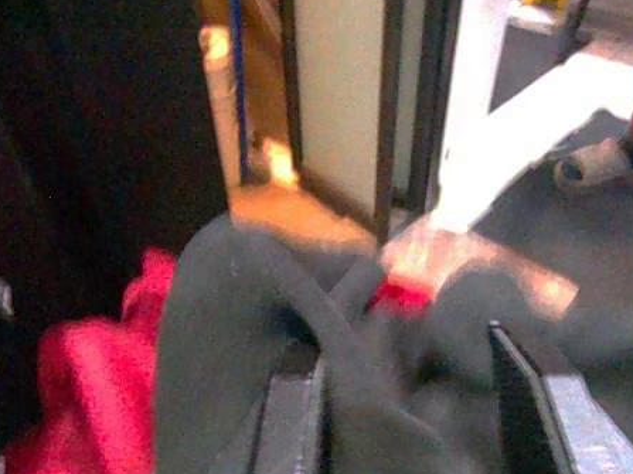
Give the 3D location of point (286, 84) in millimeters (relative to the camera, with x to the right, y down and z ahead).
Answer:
(-54, -286, 1097)

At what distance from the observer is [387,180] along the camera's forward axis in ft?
3.29

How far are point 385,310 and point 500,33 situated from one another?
105.7 cm

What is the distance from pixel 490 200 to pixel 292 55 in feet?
1.58

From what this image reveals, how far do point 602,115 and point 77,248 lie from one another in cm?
137.0

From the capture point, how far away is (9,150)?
29.7 cm

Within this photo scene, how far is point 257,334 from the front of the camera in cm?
11.7

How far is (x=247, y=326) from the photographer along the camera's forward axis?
4.68 inches

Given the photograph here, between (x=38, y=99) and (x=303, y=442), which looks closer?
(x=303, y=442)

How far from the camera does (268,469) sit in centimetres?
6.9

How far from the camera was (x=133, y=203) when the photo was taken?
1.220 feet

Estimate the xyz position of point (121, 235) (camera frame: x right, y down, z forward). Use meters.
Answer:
(-0.124, 0.000, 0.374)

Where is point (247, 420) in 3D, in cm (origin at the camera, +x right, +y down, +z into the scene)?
(-1.0, 2.5, 7.8)

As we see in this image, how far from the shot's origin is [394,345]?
0.13 meters

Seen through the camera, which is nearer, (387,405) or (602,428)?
(602,428)

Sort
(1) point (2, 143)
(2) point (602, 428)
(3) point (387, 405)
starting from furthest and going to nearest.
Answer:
(1) point (2, 143) > (3) point (387, 405) > (2) point (602, 428)

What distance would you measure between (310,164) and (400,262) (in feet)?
0.93

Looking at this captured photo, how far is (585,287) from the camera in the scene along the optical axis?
96.1 centimetres

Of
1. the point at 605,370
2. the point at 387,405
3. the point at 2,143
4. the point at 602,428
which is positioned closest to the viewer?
the point at 602,428

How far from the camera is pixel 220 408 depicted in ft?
0.37

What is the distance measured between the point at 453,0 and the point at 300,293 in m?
0.91

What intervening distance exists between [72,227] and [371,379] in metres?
0.29

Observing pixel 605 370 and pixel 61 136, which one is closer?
pixel 605 370
